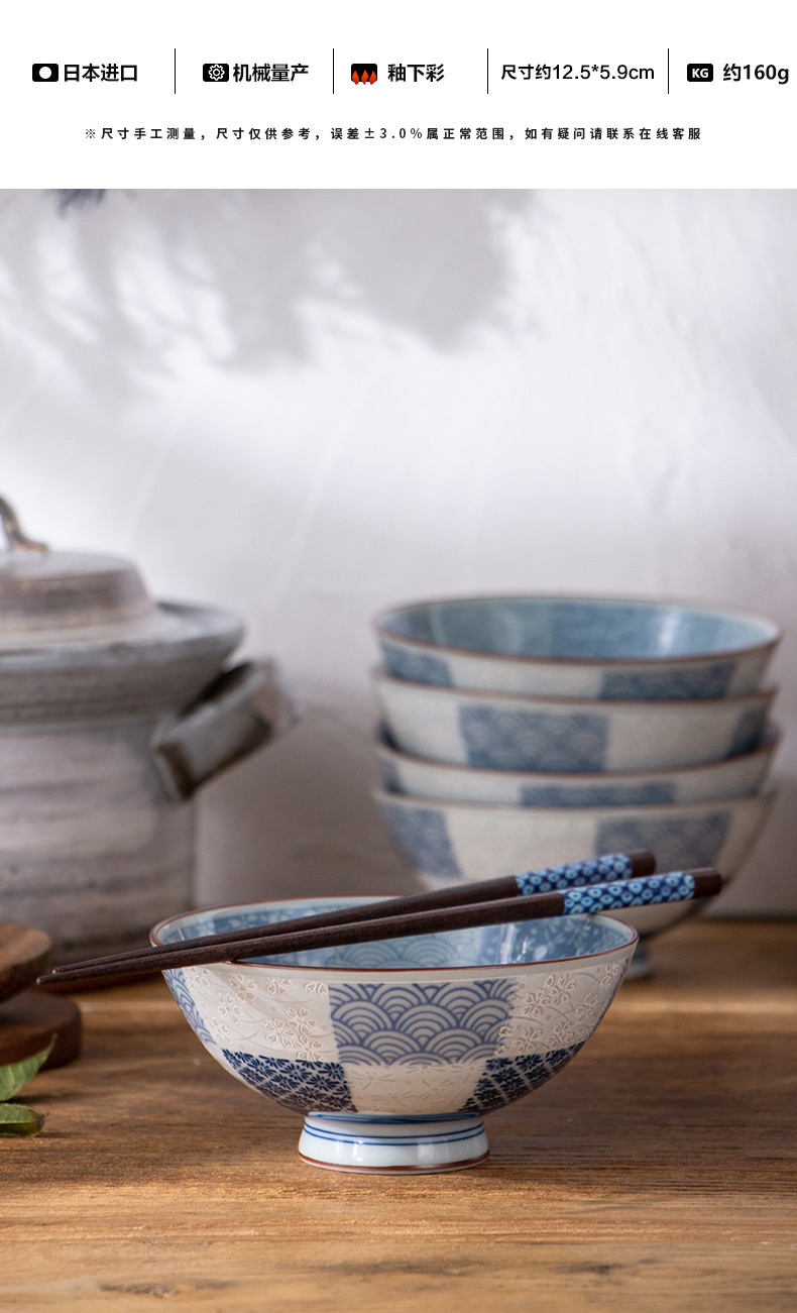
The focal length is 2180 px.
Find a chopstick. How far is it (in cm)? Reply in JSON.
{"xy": [428, 920], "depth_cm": 54.4}
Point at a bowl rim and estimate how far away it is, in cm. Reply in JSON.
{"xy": [386, 969], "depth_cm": 52.7}
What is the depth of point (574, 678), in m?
0.71
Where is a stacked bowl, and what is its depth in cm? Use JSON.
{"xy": [573, 734], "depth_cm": 70.6}
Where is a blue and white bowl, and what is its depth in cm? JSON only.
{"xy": [400, 1028], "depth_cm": 52.9}
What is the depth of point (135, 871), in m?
0.74
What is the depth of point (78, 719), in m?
0.71
